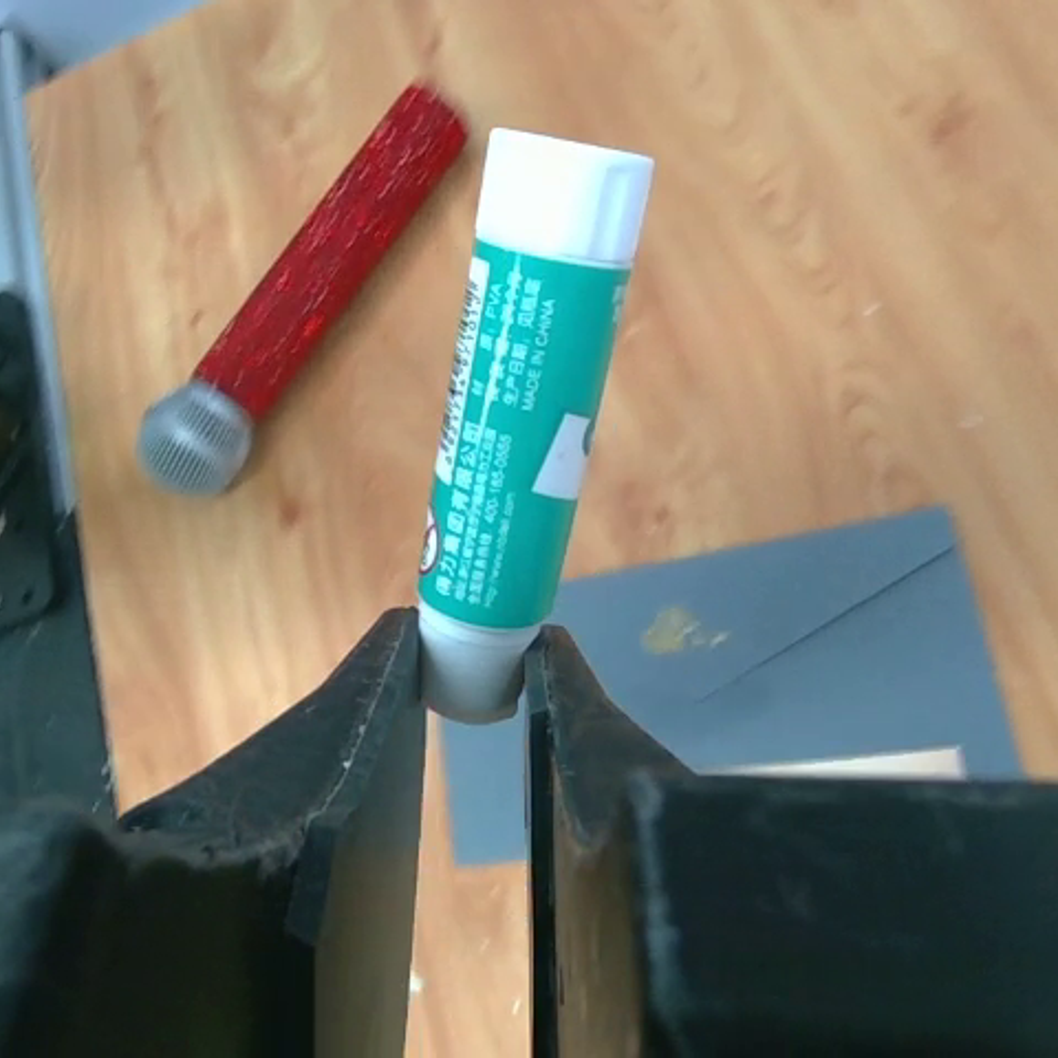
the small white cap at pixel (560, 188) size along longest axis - 2 cm.
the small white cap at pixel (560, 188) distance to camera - 10 cm.
